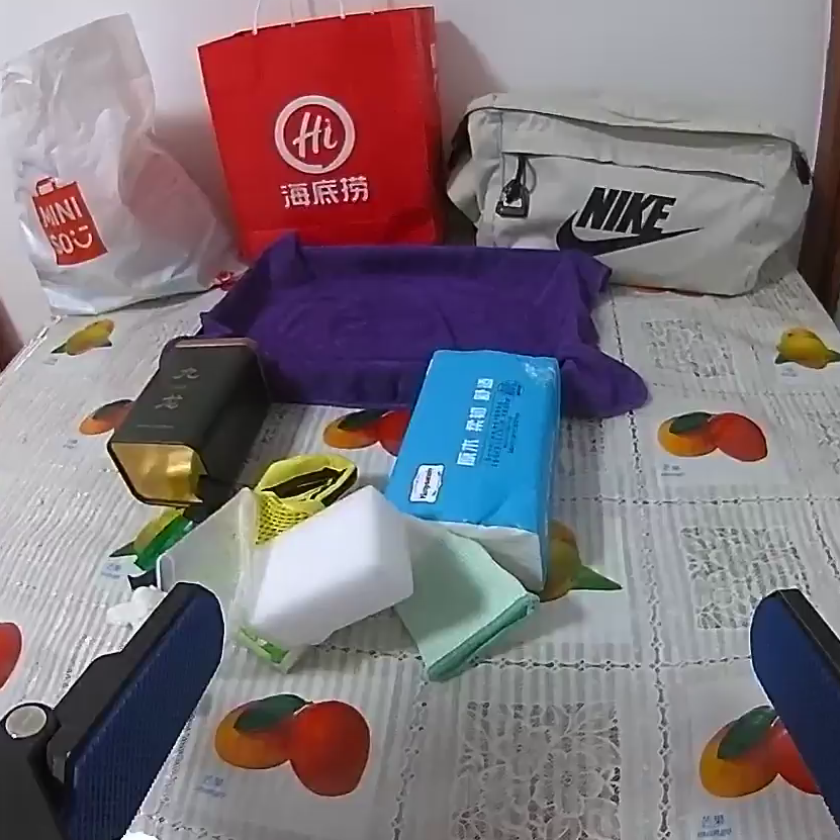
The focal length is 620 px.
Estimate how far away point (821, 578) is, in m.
0.334
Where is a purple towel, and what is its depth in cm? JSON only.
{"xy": [354, 323], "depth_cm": 56.4}
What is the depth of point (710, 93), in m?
0.645
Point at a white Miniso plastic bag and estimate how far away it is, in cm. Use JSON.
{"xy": [118, 227], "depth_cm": 53.9}
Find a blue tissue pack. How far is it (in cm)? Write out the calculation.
Position in the image: (472, 470)
Endpoints: (397, 460), (552, 474)
Size in the image = √((552 − 397)² + (474 − 460)²) = 156 px
Real size ≈ 8.8 cm
Distance from the camera = focal length × real size ÷ size in the image = 620 × 8.8 ÷ 156 = 35.0 cm
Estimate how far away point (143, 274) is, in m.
0.591
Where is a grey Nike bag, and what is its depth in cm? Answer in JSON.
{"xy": [674, 196], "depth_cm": 55.6}
